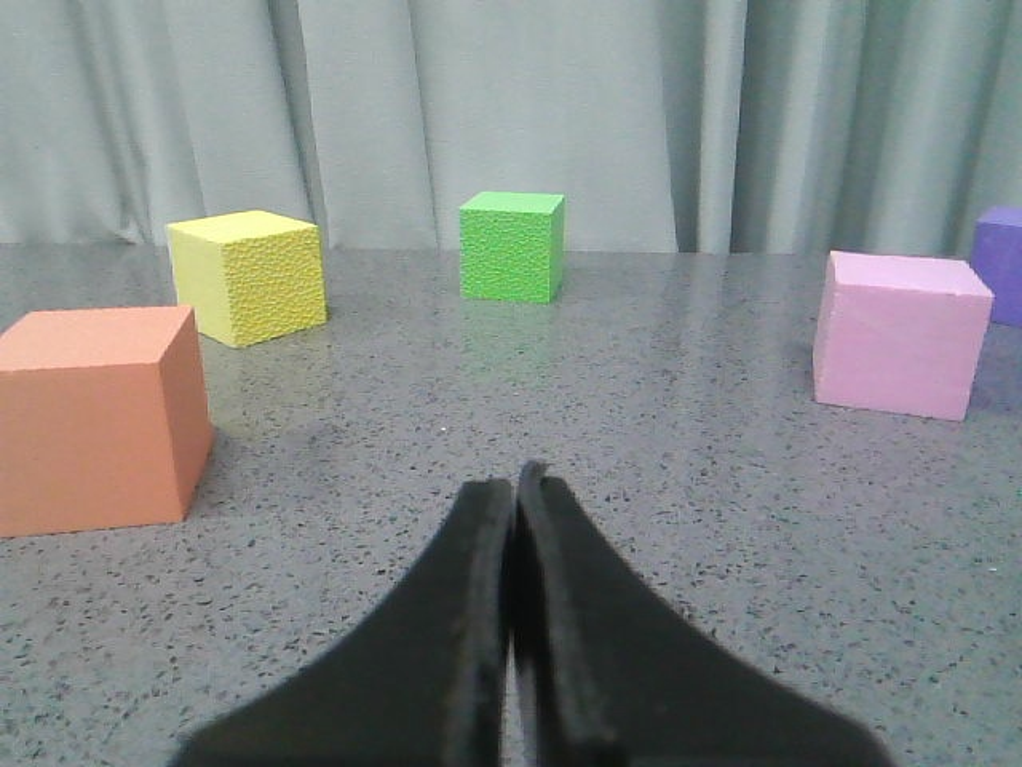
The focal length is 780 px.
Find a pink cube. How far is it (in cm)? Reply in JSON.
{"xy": [903, 320], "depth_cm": 34.9}
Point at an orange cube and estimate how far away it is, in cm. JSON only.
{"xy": [104, 416], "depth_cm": 26.1}
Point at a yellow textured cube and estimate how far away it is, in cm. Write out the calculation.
Pixel: (246, 267)
Edges: (175, 289), (321, 266)
Apparent span = √((321 − 175)² + (289 − 266)²) = 148 px
Actual span ≈ 8.4 cm
Depth = focal length × actual span ÷ apparent span = 780 × 8.4 ÷ 148 = 44.3 cm
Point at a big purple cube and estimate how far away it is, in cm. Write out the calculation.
Pixel: (995, 262)
Edges: (996, 206), (996, 321)
Apparent span = 321 − 206 = 115 px
Actual span ≈ 7.3 cm
Depth = focal length × actual span ÷ apparent span = 780 × 7.3 ÷ 115 = 49.5 cm
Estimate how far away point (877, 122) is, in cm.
64.3
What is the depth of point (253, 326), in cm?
43.9
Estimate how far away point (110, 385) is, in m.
0.26
